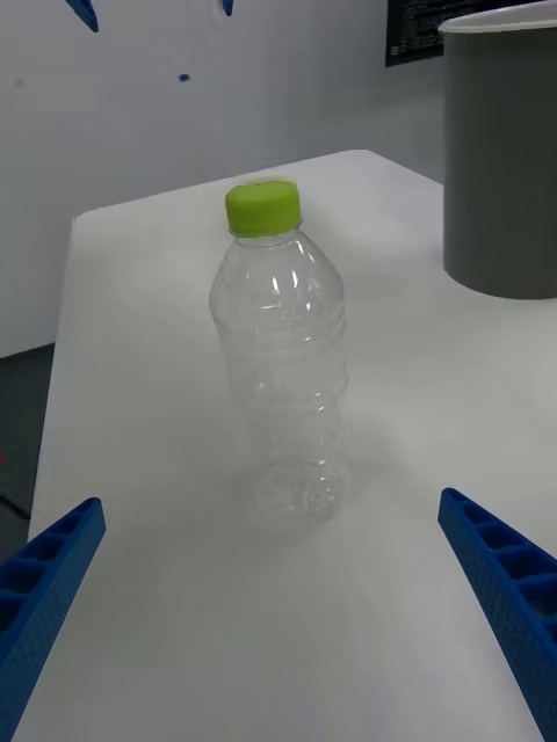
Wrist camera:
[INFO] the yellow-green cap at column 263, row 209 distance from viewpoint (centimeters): 18.0
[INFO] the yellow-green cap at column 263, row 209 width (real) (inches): 1.2
